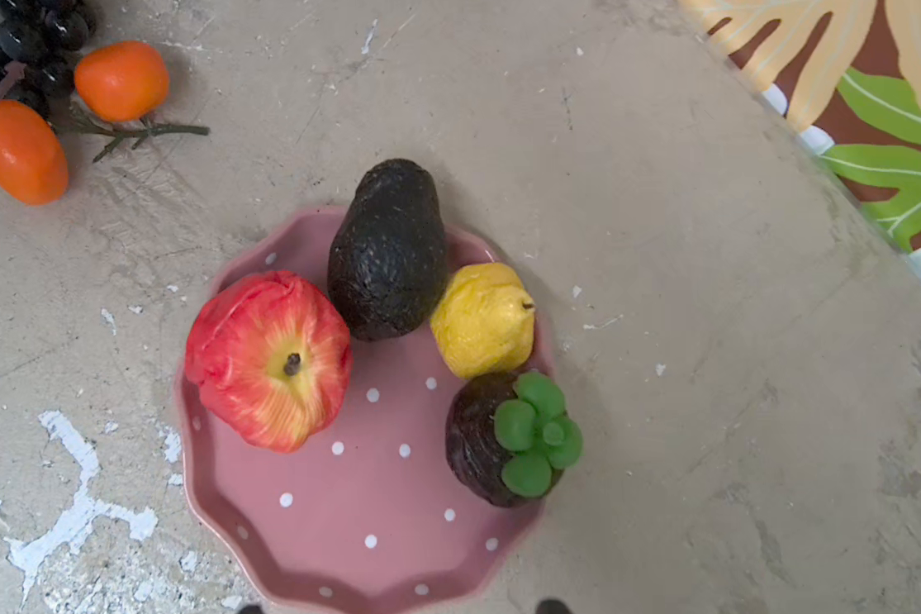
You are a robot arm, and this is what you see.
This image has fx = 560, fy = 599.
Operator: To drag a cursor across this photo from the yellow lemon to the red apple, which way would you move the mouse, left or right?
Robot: left
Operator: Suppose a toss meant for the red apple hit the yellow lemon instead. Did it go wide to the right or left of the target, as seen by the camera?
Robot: right
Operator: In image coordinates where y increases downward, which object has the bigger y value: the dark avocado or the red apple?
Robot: the red apple
